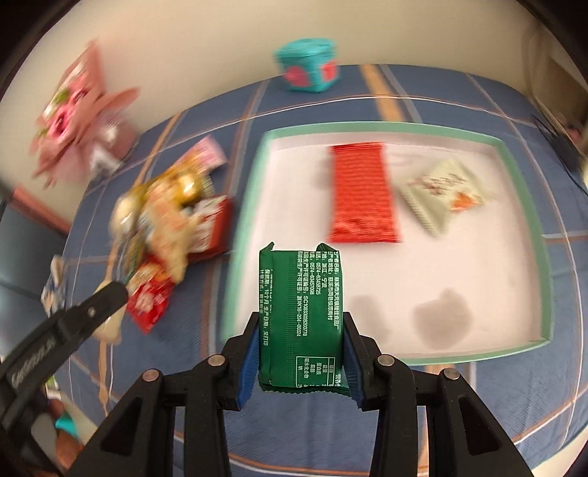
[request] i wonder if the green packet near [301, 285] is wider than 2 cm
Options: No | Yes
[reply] Yes
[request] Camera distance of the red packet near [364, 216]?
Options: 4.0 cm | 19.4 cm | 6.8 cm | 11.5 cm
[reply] 19.4 cm
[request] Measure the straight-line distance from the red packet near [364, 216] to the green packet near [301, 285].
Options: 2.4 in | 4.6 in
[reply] 4.6 in
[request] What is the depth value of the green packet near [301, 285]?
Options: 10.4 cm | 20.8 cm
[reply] 10.4 cm
